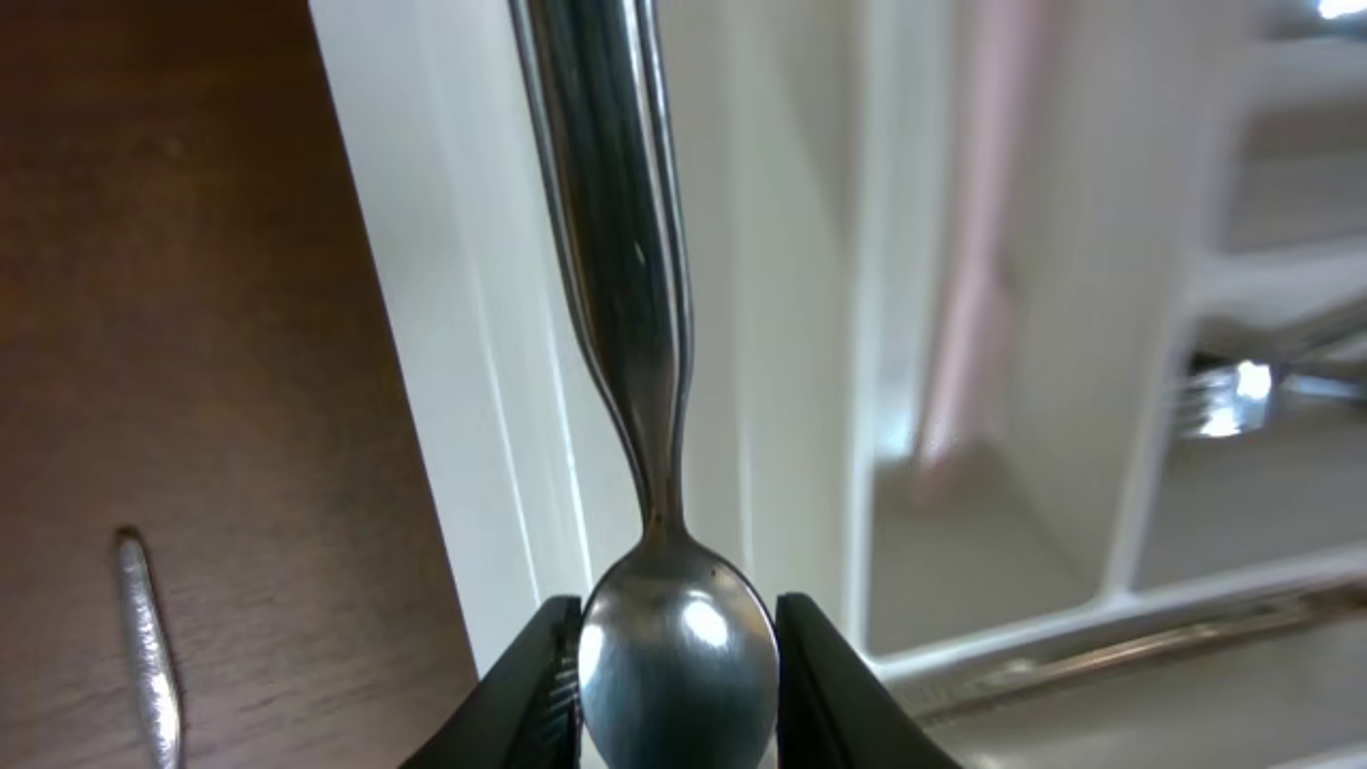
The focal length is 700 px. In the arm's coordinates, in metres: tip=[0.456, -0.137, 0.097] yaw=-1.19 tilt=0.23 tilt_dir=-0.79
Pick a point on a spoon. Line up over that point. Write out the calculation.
Spoon: at (676, 641)
Where the gripper would land: (679, 631)
Offset right in the picture ≈ -0.002 m
Offset up in the picture ≈ 0.006 m
Picture right, in the arm's axes = (cos(yaw), sin(yaw)) = (cos(-1.19), sin(-1.19)) = (0.372, -0.928)
Picture up, in the arm's axes = (-sin(yaw), cos(yaw)) = (0.928, 0.372)
Move = offset right × picture right + offset up × picture up = -0.002 × (0.372, -0.928) + 0.006 × (0.928, 0.372) = (0.005, 0.004) m
New position = tip + move = (0.456, -0.137) + (0.005, 0.004) = (0.461, -0.133) m
Length of the move = √(0.005² + 0.004²) = 0.006 m
Already lined up (within 0.02 m)? 0.006 < 0.02, so yes
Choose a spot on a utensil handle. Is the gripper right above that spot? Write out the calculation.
Utensil handle: at (586, 39)
Where the gripper would land: (679, 631)
Offset right in the picture ≈ -0.008 m
Offset up in the picture ≈ 0.073 m
Picture right, in the arm's axes = (cos(yaw), sin(yaw)) = (cos(-1.19), sin(-1.19)) = (0.372, -0.928)
Picture up, in the arm's axes = (-sin(yaw), cos(yaw)) = (0.928, 0.372)
Move = offset right × picture right + offset up × picture up = -0.008 × (0.372, -0.928) + 0.073 × (0.928, 0.372) = (0.065, 0.035) m
New position = tip + move = (0.456, -0.137) + (0.065, 0.035) = (0.521, -0.102) m
Length of the move = √(0.065² + 0.035²) = 0.074 m
Lined up (within 0.02 m)? 0.074 ≥ 0.02, so no
